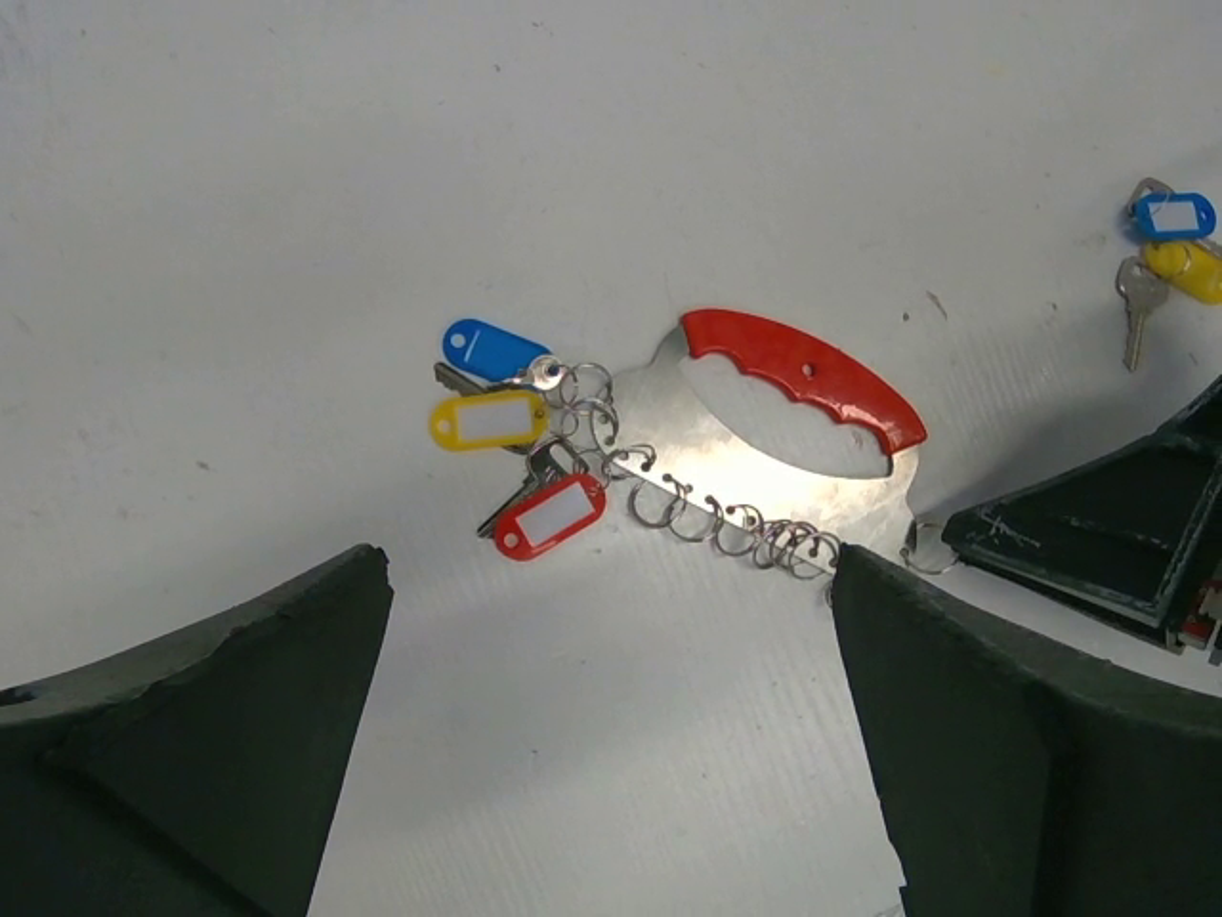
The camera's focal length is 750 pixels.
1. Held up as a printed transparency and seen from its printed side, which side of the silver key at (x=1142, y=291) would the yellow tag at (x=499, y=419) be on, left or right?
left
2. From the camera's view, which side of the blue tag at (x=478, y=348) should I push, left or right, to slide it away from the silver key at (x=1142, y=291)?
right
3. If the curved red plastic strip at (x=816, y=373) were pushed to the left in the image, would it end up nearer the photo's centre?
yes
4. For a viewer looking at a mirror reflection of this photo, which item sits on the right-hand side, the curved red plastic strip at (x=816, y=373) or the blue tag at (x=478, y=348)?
the blue tag
